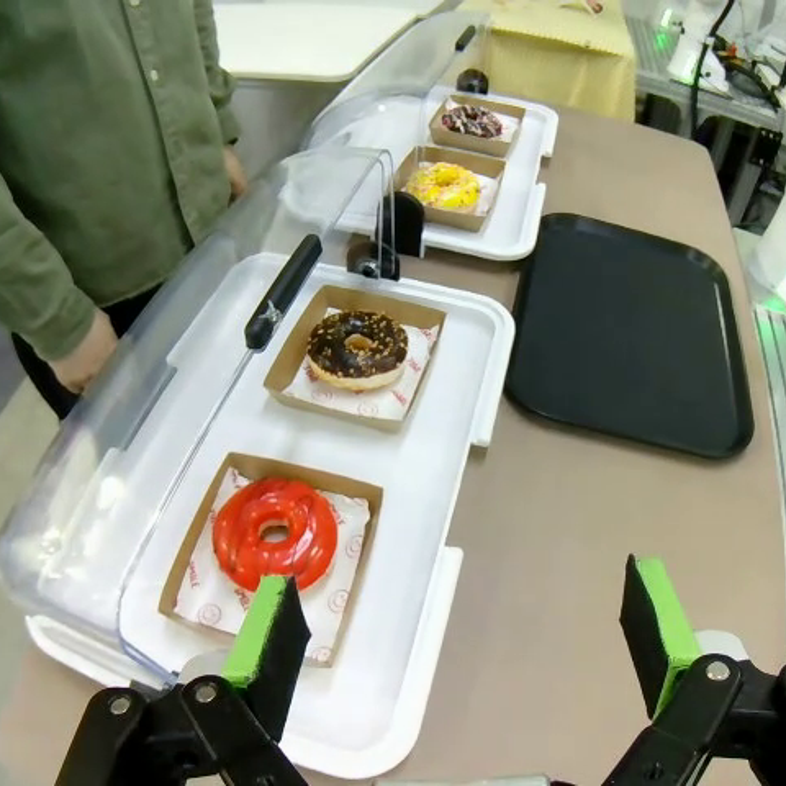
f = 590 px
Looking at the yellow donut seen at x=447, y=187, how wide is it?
9.2 centimeters or so.
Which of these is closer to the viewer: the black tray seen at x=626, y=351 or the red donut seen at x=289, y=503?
the red donut
